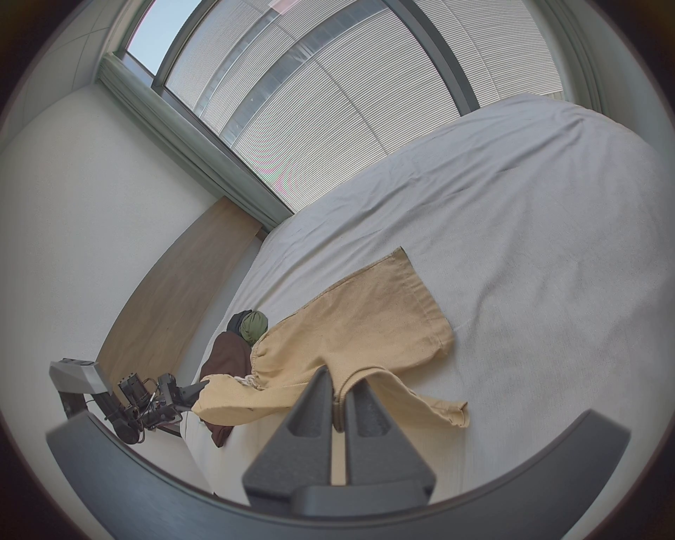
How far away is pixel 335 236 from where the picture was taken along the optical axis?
23.82 inches

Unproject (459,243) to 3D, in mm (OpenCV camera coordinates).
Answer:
(217, -47, 285)

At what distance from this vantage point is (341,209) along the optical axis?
75.2 centimetres

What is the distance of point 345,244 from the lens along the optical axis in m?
0.534

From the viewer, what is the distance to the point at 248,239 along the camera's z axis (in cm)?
126.4

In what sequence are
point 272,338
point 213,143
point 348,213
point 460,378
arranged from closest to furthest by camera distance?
point 460,378 → point 272,338 → point 348,213 → point 213,143

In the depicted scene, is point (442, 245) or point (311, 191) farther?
point (311, 191)

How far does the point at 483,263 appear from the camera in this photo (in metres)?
0.234

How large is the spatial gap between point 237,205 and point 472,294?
153.2cm

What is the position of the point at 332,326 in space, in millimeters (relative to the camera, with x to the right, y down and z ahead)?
(-9, 110, 351)

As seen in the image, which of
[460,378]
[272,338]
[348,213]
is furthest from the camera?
[348,213]

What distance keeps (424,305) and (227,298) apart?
3.738 feet

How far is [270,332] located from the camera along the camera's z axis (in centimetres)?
48.1

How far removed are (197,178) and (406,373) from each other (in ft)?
5.546

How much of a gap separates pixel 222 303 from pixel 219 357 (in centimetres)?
59.6

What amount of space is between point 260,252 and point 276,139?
77.2 cm

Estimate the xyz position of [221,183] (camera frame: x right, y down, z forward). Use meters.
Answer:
(-0.832, -0.623, 1.101)

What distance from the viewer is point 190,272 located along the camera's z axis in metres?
0.885

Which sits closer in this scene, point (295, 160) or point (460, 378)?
point (460, 378)

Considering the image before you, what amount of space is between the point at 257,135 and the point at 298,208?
60.3 centimetres

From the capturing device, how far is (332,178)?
116.3cm

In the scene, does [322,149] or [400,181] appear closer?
[400,181]

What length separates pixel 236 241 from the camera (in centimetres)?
118.9
